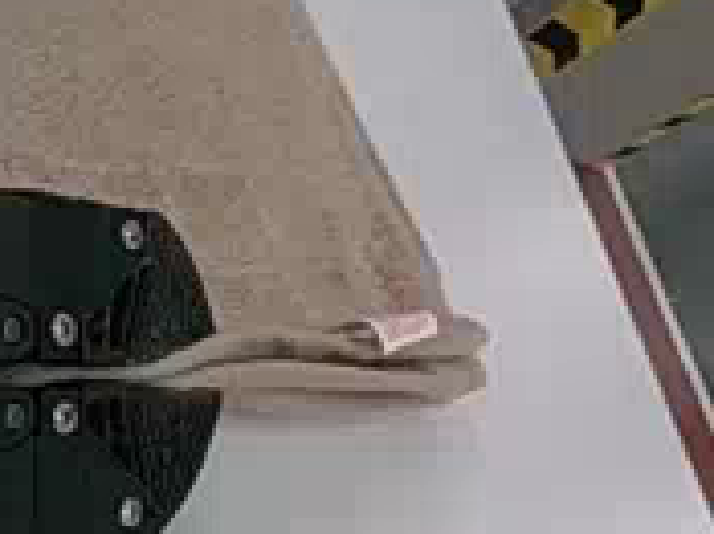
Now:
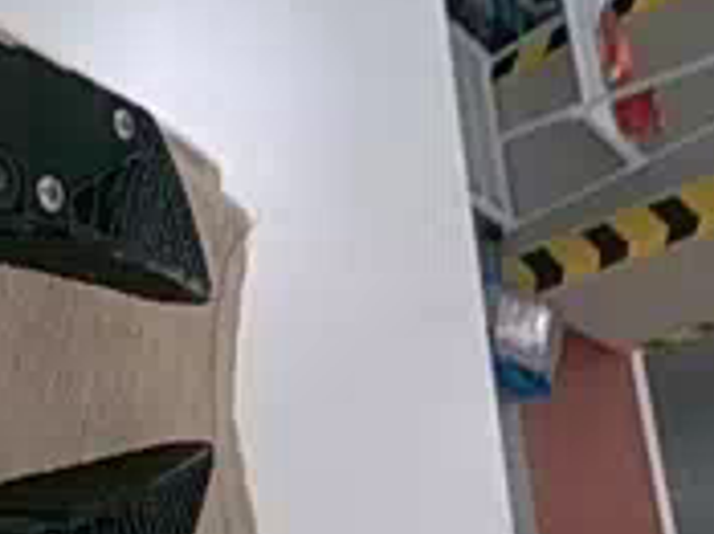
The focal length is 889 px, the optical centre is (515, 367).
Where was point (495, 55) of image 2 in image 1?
out of view
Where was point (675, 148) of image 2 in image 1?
out of view
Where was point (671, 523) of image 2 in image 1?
[676, 329]
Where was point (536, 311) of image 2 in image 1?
hidden
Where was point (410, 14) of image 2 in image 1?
out of view
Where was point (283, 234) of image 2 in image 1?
out of view
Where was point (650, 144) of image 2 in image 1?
out of view
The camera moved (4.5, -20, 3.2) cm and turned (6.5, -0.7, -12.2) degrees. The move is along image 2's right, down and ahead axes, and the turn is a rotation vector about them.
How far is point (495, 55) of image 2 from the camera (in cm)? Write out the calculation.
Match in image 1: out of view, so can't triangulate
Depth ≈ 253.6 cm
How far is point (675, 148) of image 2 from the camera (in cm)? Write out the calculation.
Match in image 1: out of view, so can't triangulate
Depth ≈ 207.2 cm
